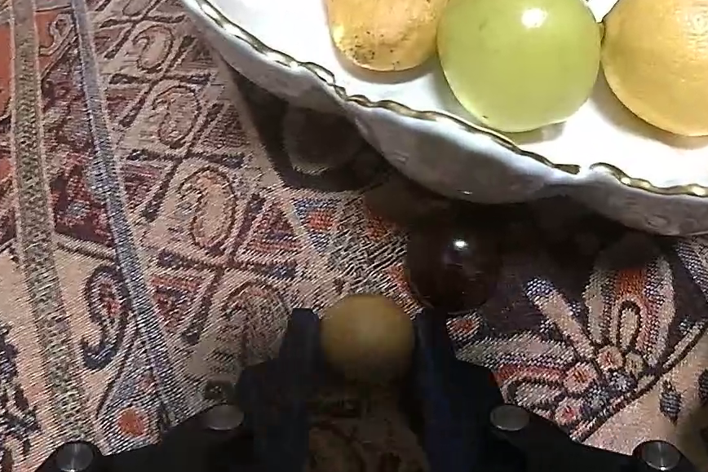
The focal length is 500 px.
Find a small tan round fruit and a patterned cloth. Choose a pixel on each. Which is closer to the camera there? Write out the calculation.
Small tan round fruit: at (364, 328), depth: about 11.1 cm
Patterned cloth: at (69, 222), depth: about 14.2 cm
Comparison: 11.1 < 14.2
Closer: small tan round fruit
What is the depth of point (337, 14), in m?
0.153
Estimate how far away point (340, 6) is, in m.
0.152
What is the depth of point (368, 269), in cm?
13.7
